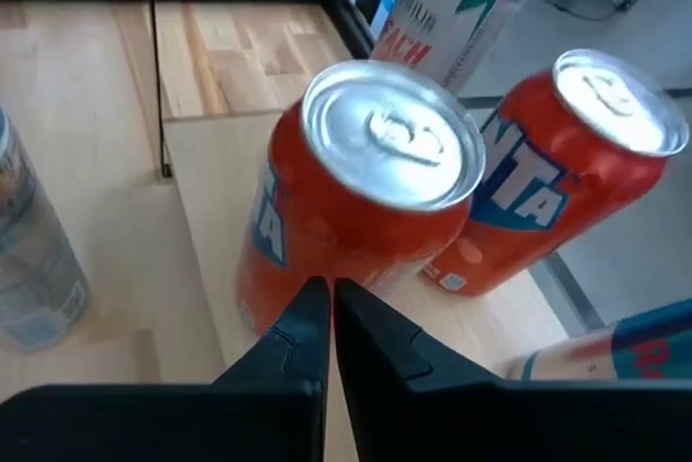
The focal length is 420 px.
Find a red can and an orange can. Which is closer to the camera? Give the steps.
Red can: pixel (586, 128), depth ≈ 14.4 cm
Orange can: pixel (374, 166), depth ≈ 10.9 cm
Compare the depths: 10.9 < 14.4
Answer: orange can
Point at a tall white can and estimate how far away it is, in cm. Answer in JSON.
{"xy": [440, 32], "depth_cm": 19.6}
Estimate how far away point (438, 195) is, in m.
0.109
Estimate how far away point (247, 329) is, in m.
0.202
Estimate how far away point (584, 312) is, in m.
1.396
